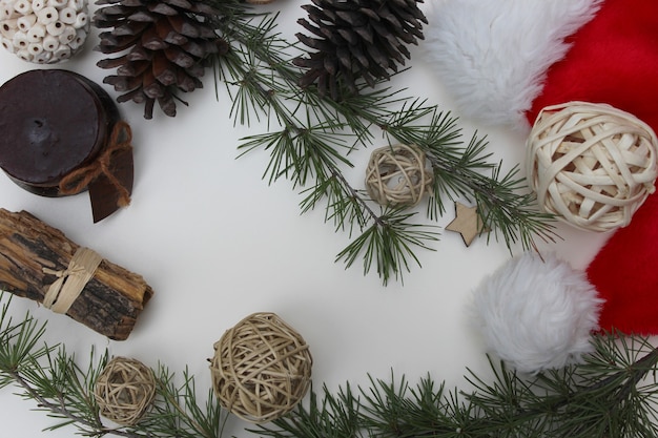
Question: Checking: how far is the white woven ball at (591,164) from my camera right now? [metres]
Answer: 0.49 m

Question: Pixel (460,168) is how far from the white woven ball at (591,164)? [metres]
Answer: 0.07 m

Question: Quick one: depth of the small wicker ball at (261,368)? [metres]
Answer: 0.48 m

